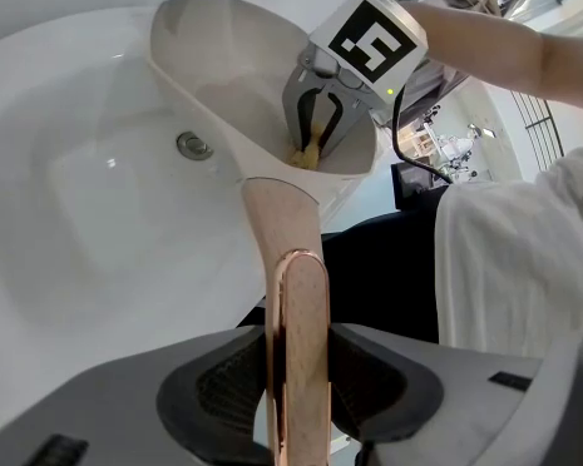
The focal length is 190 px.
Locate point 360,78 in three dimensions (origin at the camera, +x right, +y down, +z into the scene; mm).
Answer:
(66, -151, 146)

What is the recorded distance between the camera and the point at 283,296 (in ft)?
0.307

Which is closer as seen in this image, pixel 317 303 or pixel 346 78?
pixel 317 303

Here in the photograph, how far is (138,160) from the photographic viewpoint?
225 millimetres

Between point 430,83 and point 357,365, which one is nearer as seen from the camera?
point 357,365

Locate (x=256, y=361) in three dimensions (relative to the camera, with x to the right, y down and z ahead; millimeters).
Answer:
(-17, 60, 78)

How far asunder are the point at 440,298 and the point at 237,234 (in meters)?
0.273

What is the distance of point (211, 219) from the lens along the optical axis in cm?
26.2

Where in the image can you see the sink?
[44, 184]

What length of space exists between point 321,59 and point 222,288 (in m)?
0.291

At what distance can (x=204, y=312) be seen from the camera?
22.3 cm

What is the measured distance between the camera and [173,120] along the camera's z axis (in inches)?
10.48

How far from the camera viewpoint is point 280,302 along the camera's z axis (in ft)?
0.304

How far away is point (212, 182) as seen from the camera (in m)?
0.279

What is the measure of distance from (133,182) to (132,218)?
54 millimetres

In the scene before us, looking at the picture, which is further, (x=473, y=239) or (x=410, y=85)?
(x=410, y=85)

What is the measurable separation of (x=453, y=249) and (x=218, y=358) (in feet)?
0.799

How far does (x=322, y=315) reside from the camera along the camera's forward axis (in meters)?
0.094
